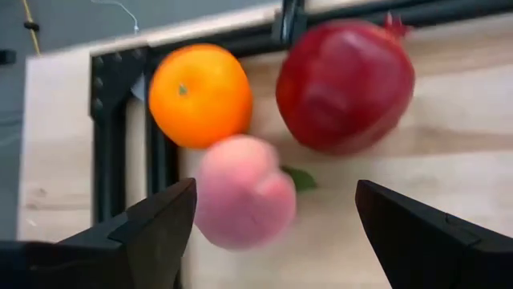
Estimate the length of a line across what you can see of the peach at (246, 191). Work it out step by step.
Actual span ≈ 6.6 cm
Edge pixels: (243, 248), (249, 137)
Span in the image = √((249 − 243)² + (248 − 137)²) = 111 px
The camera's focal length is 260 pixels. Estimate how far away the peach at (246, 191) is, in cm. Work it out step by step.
Depth = focal length × actual span / span in the image = 260 × 6.6 / 111 = 15.5 cm
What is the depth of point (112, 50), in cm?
23.1
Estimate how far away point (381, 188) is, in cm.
9.5
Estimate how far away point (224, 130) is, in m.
0.175
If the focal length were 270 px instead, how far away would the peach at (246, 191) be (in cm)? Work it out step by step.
Depth = focal length × actual span / span in the image = 270 × 6.6 / 111 = 16.1 cm
